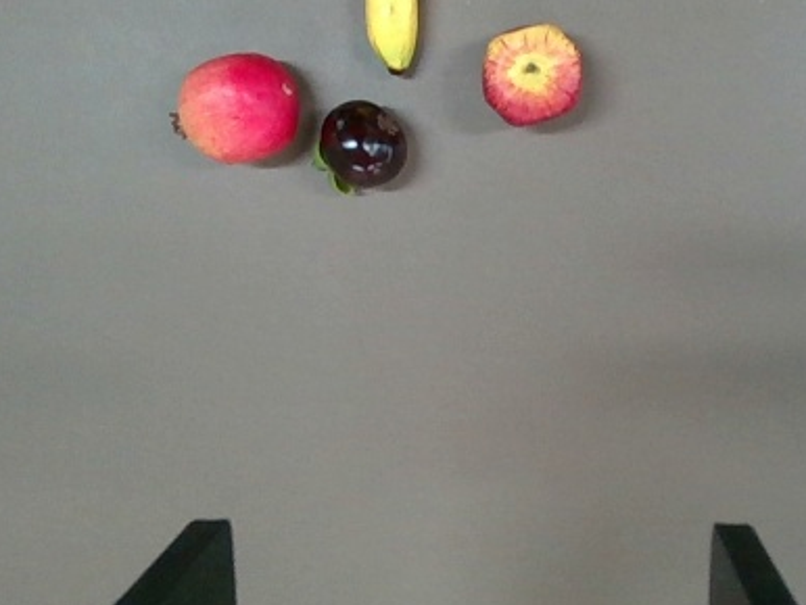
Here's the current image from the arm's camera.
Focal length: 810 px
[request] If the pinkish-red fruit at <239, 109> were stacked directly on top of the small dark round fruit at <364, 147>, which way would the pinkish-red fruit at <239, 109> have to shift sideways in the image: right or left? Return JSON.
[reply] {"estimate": "right"}
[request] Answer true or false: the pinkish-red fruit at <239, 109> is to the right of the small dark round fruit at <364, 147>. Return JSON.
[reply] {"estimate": "false"}
